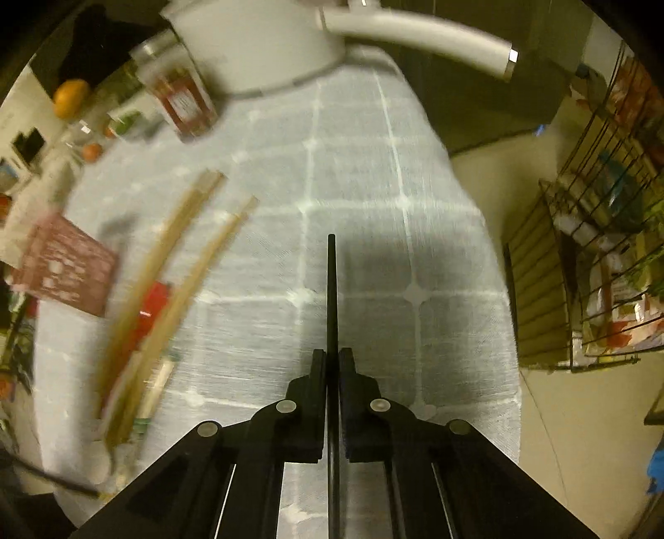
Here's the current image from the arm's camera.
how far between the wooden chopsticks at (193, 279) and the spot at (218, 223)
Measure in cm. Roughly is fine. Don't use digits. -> Five centimetres.
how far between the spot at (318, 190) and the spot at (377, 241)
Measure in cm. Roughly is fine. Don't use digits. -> Six centimetres.
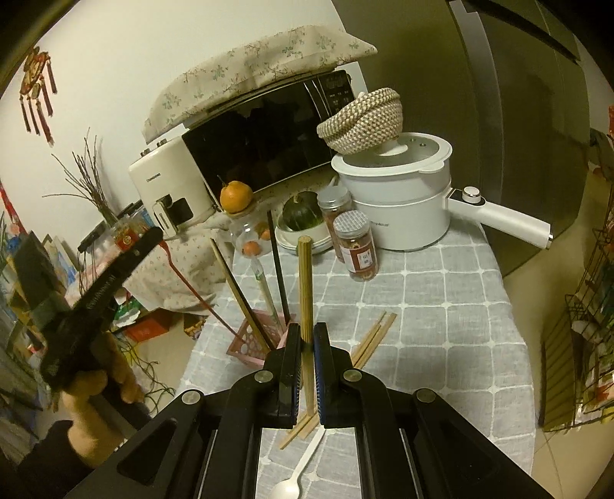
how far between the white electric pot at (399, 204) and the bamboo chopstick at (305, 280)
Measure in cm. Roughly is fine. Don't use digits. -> Thirty-one centimetres.
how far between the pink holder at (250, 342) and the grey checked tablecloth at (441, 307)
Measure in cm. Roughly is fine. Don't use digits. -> Thirty centimetres.
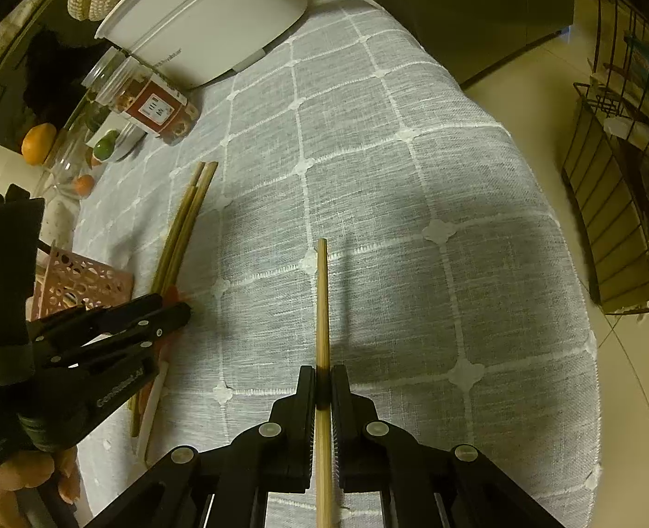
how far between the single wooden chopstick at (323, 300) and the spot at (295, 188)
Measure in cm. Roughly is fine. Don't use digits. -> Eight centimetres.
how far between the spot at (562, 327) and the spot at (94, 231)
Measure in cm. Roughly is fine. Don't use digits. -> Fifty-two centimetres.
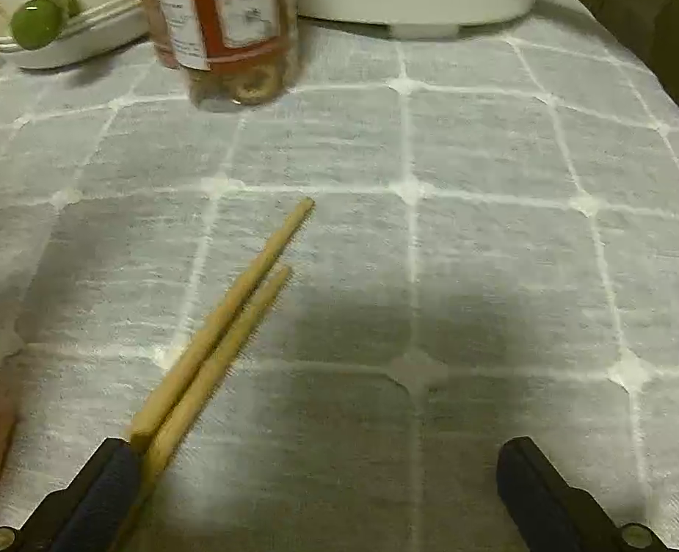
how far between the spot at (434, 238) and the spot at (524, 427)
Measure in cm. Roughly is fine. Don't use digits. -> Seven centimetres.
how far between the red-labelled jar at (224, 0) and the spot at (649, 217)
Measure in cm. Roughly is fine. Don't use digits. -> Nineteen centimetres.
